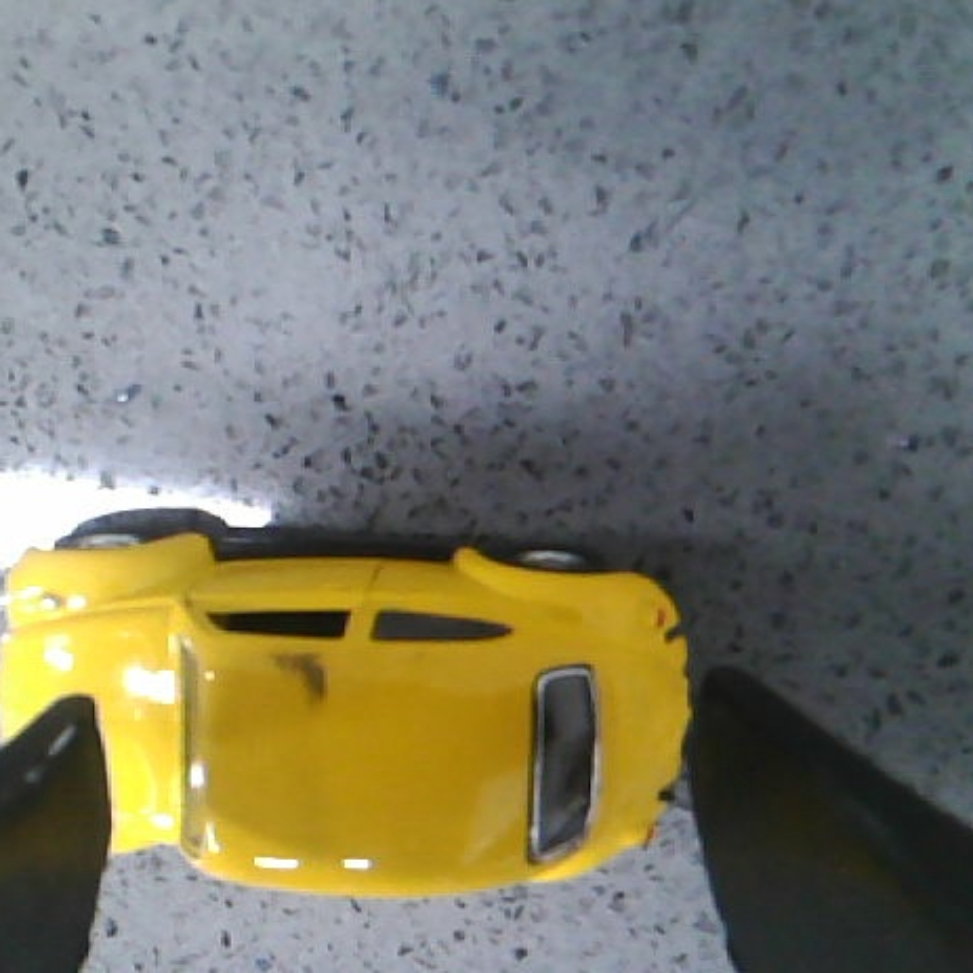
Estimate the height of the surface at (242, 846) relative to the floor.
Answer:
3.8 cm
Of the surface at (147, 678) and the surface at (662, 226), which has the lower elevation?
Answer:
The surface at (662, 226)
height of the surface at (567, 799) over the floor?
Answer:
3.2 cm
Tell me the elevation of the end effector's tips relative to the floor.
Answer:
5.3 cm
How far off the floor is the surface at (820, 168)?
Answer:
0.0 cm
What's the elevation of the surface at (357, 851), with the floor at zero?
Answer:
3.8 cm
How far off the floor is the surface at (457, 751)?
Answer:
3.6 cm
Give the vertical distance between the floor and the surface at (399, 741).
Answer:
3.7 cm
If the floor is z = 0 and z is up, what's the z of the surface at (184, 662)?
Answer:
3.3 cm
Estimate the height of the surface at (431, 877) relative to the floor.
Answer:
3.7 cm
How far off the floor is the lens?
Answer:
16.4 cm
